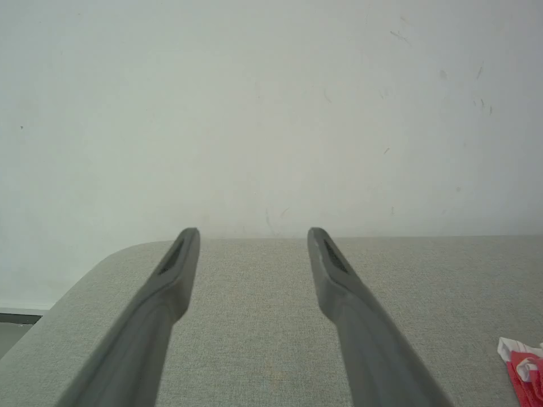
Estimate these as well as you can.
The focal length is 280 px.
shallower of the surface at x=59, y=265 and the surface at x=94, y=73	surface at x=94, y=73
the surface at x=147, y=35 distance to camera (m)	0.473
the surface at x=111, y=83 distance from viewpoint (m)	0.512
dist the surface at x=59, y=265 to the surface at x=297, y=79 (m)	0.778
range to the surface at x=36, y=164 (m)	0.594
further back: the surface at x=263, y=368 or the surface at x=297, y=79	surface at x=297, y=79
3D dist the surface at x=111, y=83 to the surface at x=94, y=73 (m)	0.035
